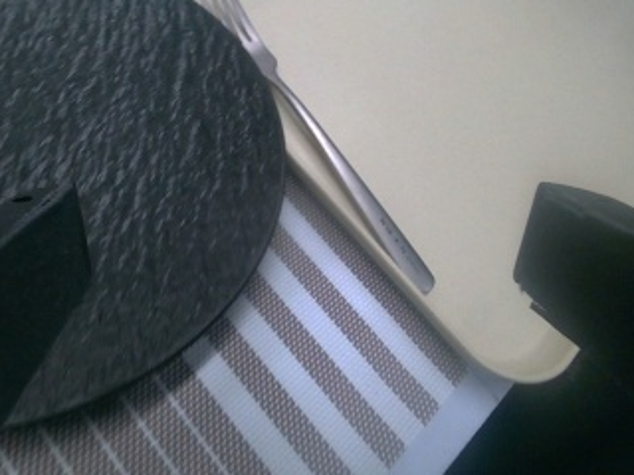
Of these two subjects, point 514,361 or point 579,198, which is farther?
point 514,361

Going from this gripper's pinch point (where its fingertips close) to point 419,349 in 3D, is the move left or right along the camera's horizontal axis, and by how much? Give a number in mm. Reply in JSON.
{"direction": "right", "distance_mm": 49}

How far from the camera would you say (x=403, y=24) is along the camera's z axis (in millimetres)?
268

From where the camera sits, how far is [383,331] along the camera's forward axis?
7.35 inches

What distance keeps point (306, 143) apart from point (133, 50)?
9.1cm

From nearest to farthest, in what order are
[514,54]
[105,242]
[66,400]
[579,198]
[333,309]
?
[579,198]
[66,400]
[105,242]
[333,309]
[514,54]

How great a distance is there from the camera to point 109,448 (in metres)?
0.138

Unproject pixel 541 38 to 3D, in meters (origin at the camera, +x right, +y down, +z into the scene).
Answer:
(0.150, -0.134, 0.303)

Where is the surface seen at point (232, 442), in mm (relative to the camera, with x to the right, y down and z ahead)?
(-30, 73, 151)

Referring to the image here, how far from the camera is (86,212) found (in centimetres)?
15.4

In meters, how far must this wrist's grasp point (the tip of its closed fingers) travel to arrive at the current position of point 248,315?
0.077

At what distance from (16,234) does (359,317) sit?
0.144m

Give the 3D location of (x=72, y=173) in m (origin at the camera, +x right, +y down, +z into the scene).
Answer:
(-0.096, -0.025, 0.160)

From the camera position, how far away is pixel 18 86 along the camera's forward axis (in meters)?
0.170

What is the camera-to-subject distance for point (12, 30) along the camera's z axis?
0.177 m

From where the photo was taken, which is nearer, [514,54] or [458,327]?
[458,327]

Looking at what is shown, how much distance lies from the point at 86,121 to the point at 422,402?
181 millimetres

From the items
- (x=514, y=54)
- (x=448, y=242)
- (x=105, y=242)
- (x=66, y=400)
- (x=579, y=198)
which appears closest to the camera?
(x=579, y=198)

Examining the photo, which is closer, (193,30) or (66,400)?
(66,400)

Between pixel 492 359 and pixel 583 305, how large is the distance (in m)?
0.124

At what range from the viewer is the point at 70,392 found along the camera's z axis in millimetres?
122

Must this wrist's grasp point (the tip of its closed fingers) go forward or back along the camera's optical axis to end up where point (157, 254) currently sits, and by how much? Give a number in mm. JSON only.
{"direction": "forward", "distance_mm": 45}

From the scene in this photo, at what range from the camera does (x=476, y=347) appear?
7.61 inches

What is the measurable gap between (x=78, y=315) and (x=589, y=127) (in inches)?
11.68

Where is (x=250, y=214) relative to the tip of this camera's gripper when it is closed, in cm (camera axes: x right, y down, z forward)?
(-2.0, -0.4, 5.9)

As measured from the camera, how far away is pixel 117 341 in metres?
0.134

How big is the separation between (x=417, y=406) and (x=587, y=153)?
188mm
